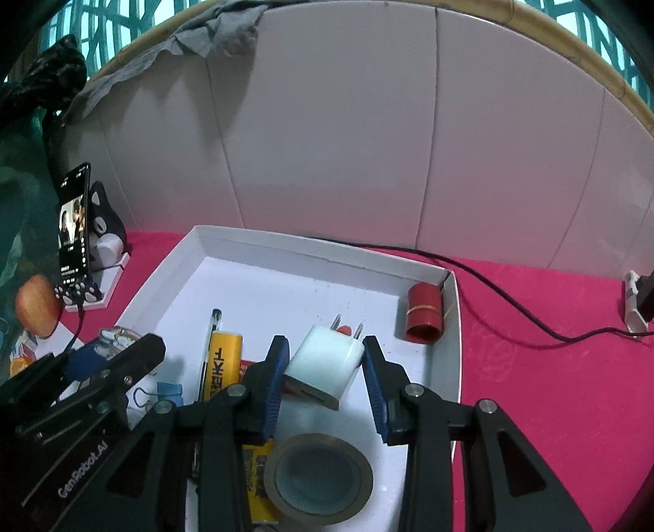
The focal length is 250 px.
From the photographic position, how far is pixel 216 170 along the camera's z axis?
23.1 centimetres

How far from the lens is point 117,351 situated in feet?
0.36

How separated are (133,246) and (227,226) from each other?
6.69 inches

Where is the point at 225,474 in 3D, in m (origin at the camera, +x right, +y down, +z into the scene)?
(-0.023, 0.047, 0.043)

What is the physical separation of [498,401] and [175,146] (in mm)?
385

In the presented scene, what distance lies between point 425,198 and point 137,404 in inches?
12.34

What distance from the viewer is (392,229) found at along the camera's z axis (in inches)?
9.80

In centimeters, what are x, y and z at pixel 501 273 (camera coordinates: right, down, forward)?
(19.7, -0.3, 23.1)

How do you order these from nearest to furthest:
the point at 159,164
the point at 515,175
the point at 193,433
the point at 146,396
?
1. the point at 193,433
2. the point at 146,396
3. the point at 515,175
4. the point at 159,164

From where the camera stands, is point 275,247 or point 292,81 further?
point 275,247

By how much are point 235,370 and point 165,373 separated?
0.262 feet

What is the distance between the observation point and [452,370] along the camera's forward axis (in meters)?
0.14

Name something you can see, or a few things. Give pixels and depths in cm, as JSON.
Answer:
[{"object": "yellow tube", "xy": [222, 361], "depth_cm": 15.1}, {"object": "white plug charger", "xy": [327, 370], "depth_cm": 9.6}, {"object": "tray", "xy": [319, 246], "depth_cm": 21.2}, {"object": "tape roll", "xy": [318, 479], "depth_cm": 8.9}, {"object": "red cap", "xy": [424, 317], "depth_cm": 17.1}]

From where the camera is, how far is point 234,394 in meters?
0.07

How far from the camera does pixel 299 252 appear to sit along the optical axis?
0.726 feet

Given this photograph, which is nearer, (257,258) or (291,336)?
(291,336)

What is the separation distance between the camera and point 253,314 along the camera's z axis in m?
0.21

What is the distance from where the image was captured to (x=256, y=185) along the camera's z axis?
0.24m
